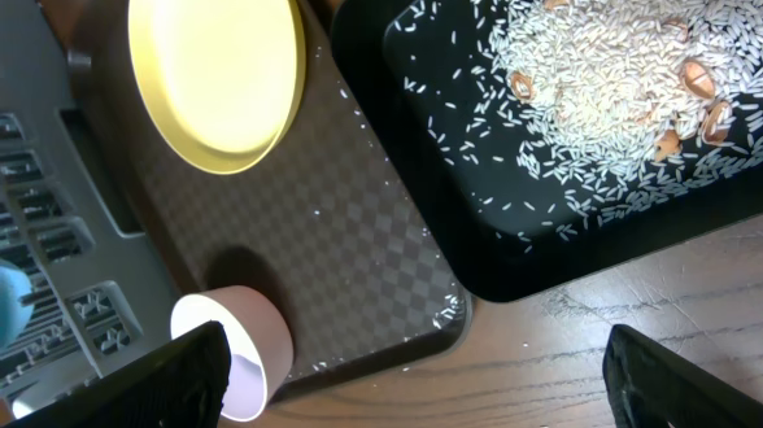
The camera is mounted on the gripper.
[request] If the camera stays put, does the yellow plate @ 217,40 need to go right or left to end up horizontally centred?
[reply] right
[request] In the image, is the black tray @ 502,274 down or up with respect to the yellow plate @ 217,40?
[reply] down
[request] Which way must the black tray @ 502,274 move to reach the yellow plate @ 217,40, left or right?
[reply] left
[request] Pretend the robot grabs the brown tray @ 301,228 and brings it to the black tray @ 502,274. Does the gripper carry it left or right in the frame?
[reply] right
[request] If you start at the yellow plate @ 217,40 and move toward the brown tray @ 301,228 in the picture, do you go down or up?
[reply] down
